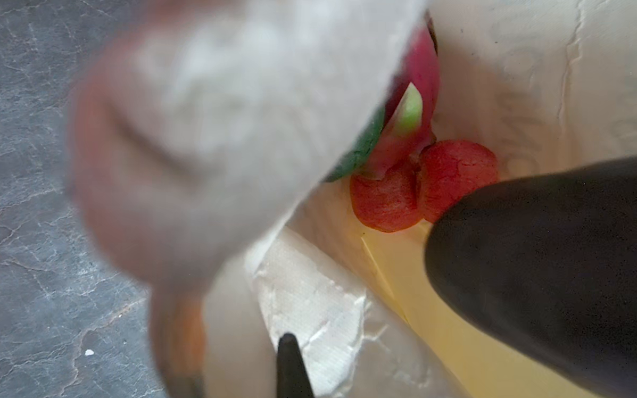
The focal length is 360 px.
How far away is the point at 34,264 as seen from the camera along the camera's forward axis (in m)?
0.25

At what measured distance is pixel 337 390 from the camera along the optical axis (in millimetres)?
119

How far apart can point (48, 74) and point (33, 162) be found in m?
0.06

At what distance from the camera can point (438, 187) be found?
0.24 meters

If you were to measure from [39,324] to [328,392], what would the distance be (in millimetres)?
264

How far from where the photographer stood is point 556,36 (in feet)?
0.64

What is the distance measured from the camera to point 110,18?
20.9 centimetres

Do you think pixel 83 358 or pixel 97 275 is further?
pixel 83 358

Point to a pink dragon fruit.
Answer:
[423,77]

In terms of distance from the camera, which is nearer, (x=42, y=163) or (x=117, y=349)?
(x=42, y=163)

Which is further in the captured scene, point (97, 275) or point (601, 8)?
point (97, 275)

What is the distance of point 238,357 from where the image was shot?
0.279 feet

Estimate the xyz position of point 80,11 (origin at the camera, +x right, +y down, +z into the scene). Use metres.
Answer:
(-0.153, -0.112, 0.201)

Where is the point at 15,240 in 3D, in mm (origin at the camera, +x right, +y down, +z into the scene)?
(-216, 28, 235)

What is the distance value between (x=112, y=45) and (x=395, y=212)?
21.6cm

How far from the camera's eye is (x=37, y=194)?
230 millimetres

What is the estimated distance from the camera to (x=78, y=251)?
0.837ft

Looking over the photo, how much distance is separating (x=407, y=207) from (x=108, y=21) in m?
0.23
